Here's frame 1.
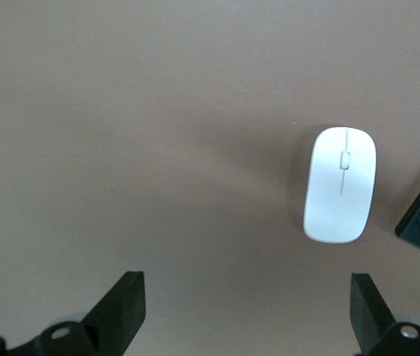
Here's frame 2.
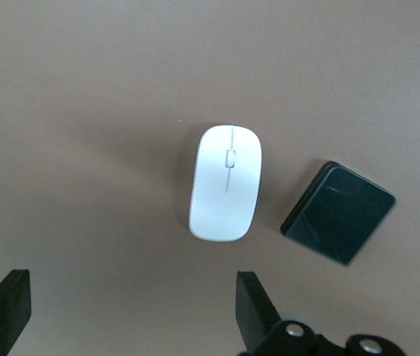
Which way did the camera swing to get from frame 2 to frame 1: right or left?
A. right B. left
B.
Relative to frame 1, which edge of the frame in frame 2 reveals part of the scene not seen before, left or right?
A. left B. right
B.
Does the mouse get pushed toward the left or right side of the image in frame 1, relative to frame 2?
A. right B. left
A.
